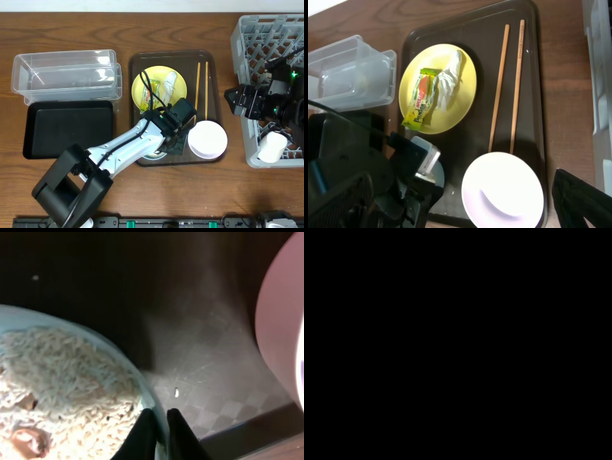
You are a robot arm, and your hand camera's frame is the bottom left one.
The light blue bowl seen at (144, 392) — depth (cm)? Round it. approx. 10 cm
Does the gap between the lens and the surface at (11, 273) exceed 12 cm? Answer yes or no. no
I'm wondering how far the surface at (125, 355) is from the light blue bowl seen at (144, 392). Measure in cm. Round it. approx. 2 cm
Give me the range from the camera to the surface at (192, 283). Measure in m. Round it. approx. 0.10 m
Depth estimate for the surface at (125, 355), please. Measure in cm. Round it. approx. 11 cm
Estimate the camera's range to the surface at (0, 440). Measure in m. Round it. approx. 0.10 m
